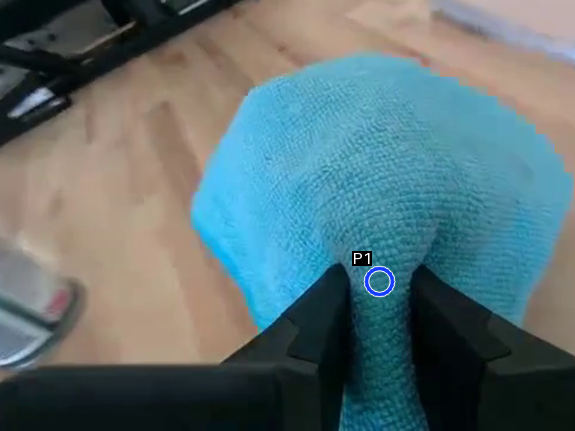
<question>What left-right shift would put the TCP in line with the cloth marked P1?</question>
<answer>Left: 0.2 centimeters.</answer>
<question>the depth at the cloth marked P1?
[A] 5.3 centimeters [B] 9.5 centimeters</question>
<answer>[B] 9.5 centimeters</answer>
